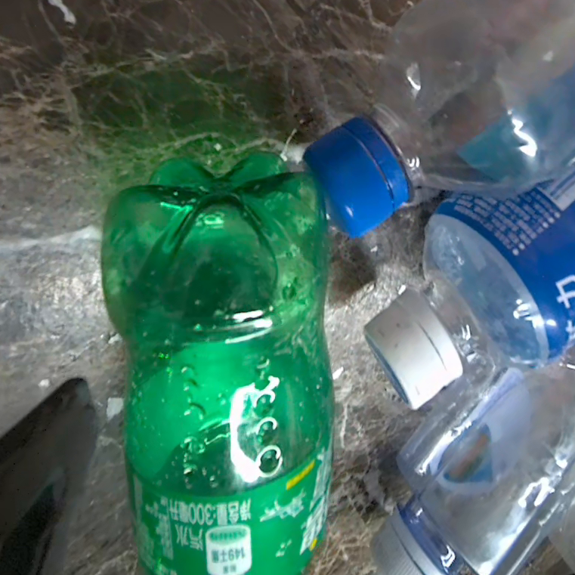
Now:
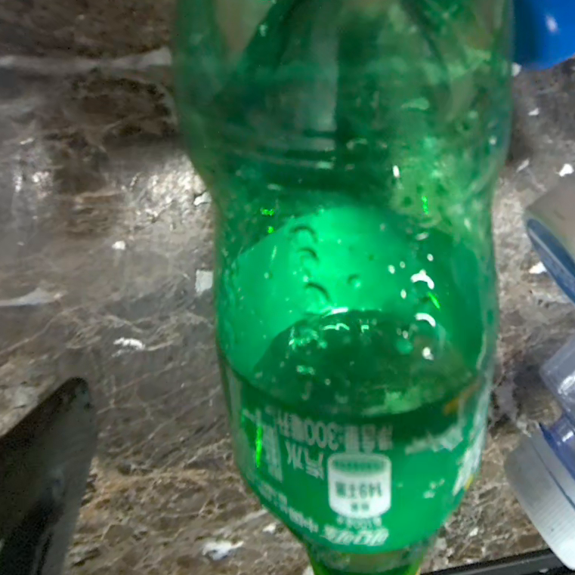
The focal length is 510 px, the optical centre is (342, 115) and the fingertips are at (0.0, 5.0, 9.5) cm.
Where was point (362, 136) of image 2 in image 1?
[222, 309]
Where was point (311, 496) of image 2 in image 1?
[194, 565]
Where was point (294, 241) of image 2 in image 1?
[181, 375]
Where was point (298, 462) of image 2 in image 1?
[184, 540]
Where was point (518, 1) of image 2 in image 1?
[331, 200]
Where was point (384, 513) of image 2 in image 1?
[247, 572]
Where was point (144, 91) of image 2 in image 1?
[73, 258]
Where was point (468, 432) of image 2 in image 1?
[309, 502]
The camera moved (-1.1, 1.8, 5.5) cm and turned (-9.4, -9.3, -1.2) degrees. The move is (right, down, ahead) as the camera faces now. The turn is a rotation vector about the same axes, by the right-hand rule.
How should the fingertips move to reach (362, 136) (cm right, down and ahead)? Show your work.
In image 1: (222, 309)
Lens distortion: small, but non-square pixels can throw off triangulation
Depth by eye ≈ 7.8 cm
Right of the camera = (x - centre x) · depth / focal length = (362 - 342) · 7.8 / 510 = 0.3 cm
Down from the camera = (y - centre y) · depth / focal length = (136 - 115) · 7.8 / 510 = 0.3 cm
Offset = (right, down, depth) - fingertips = (0.3, 0.3, 7.8) - (0.0, 5.0, 9.5) = (0.3, -4.7, -1.7) cm
Would closing now pinch that exact spot? no
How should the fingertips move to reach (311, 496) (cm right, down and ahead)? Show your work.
In image 1: (194, 565)
Lens distortion: small, but non-square pixels can throw off triangulation
Depth by eye ≈ 9.2 cm
Right of the camera ≈ -0.6 cm
Down from the camera ≈ 6.5 cm
Offset = (right, down, depth) - fingertips = (-0.6, 6.5, 9.2) - (0.0, 5.0, 9.5) = (-0.6, 1.5, -0.3) cm
Would closing now pinch that exact spot? maybe
